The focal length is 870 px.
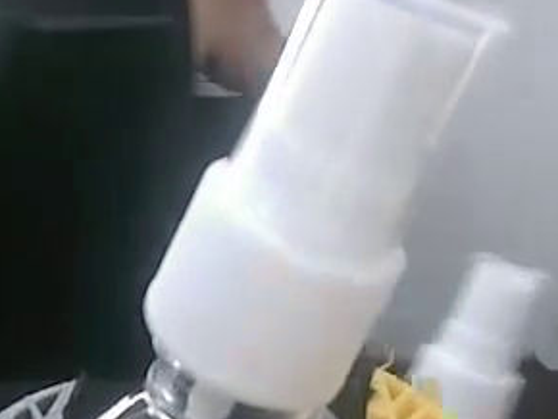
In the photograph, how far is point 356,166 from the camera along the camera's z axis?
93mm

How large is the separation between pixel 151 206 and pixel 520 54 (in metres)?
1.284

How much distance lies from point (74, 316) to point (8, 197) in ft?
0.326

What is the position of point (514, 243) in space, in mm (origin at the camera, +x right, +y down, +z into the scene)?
(462, 67, 1773)

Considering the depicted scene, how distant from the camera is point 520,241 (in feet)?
5.780

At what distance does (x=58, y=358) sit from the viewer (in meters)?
0.587

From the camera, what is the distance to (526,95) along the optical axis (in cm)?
170.9

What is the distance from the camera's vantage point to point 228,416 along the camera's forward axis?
10.2 cm

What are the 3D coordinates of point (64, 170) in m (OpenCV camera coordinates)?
(-0.137, -0.025, 0.551)

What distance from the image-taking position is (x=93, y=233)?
575 mm

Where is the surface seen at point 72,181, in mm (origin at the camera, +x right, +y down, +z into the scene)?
(-133, -18, 556)

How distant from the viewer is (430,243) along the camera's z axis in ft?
6.416

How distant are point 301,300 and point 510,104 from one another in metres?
1.736

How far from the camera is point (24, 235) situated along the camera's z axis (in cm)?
54.8

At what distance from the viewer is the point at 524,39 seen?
67.14 inches
